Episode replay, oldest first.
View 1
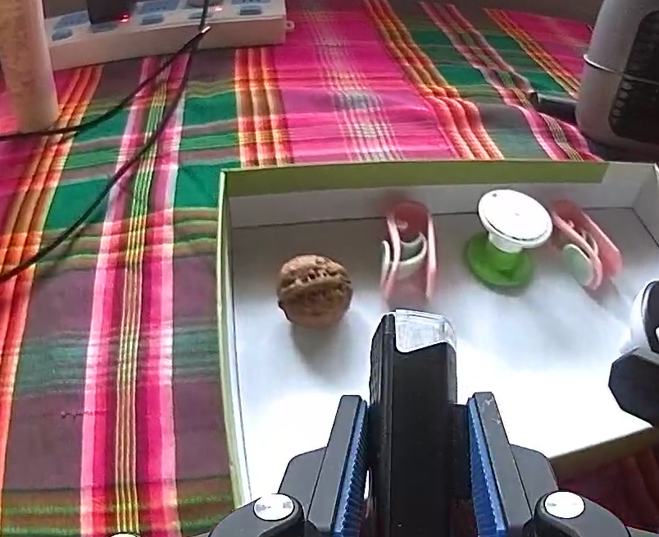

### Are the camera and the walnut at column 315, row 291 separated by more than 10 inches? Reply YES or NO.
NO.

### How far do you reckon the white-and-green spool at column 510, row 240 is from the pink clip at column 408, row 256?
Approximately 1.8 inches.

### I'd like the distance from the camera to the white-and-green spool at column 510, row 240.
Approximately 8.0 inches.

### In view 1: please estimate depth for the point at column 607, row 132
Approximately 11.9 inches.

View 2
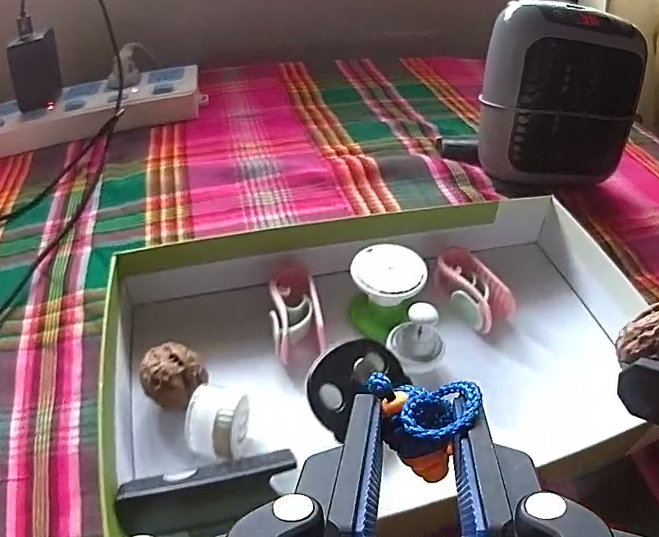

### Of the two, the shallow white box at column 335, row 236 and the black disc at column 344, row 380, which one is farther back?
The shallow white box.

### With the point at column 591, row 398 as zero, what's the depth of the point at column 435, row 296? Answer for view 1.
Approximately 1.3 inches.

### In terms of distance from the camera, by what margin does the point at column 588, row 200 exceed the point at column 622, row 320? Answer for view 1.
Approximately 1.8 inches.

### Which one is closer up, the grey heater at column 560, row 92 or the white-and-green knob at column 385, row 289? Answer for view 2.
The white-and-green knob.

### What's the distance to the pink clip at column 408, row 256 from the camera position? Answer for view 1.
Approximately 8.7 inches.

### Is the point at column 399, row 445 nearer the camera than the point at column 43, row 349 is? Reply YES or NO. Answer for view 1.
YES.

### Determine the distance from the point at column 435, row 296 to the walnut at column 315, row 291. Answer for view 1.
Approximately 2.3 inches.

